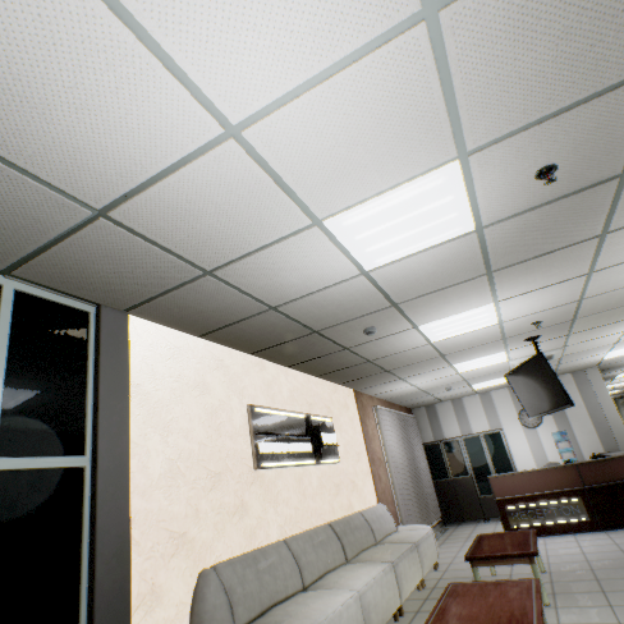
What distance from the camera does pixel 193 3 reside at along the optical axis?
1510 mm

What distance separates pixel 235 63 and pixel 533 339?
6.86 metres

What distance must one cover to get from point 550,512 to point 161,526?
779 cm

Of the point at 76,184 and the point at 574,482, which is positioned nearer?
the point at 76,184

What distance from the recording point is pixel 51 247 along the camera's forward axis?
8.59 feet

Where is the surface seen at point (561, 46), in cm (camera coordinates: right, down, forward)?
(116, -124, 200)

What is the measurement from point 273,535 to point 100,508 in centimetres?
233

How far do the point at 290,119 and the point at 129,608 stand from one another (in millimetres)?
3333

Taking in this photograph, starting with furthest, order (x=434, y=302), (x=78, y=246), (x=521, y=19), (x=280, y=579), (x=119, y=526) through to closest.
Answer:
(x=434, y=302), (x=280, y=579), (x=119, y=526), (x=78, y=246), (x=521, y=19)

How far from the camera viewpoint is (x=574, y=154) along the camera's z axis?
109 inches

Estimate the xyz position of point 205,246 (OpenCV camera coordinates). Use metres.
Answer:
(-0.78, -0.47, 2.92)

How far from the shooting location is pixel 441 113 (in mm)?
2227

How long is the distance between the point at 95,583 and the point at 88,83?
296 centimetres

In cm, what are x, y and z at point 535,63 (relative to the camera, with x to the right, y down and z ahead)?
(107, -120, 206)

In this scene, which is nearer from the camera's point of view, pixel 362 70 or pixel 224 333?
pixel 362 70

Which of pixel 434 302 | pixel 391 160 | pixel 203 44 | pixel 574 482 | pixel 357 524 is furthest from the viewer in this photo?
pixel 574 482

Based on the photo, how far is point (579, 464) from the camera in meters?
8.07

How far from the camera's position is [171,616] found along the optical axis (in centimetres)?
308

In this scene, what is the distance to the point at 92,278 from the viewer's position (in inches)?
119

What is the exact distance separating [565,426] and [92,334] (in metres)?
11.9

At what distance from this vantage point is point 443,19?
1767 mm

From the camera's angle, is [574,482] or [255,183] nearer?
[255,183]

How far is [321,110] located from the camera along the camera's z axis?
206cm
